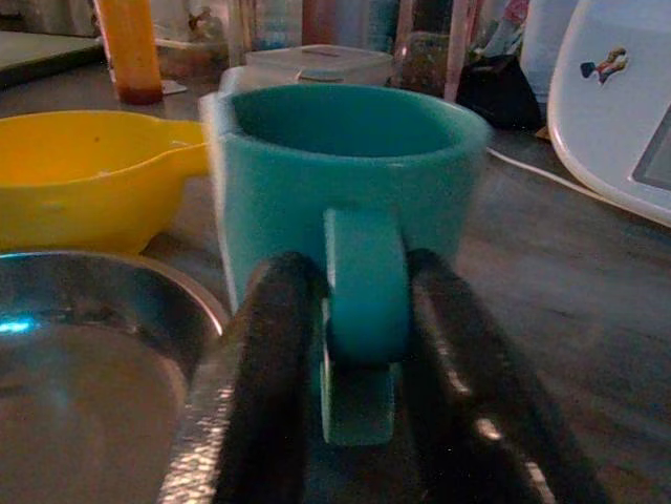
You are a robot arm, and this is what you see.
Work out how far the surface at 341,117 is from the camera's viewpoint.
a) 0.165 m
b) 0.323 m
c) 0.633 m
a) 0.165 m
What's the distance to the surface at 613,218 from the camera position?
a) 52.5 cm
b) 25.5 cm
b) 25.5 cm
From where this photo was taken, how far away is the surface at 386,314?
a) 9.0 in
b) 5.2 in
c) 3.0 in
c) 3.0 in
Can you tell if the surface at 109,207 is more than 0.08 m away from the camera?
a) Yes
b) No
a) Yes
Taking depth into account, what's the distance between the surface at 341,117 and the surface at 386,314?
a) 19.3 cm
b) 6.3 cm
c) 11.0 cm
c) 11.0 cm
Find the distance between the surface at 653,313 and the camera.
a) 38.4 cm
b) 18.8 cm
b) 18.8 cm
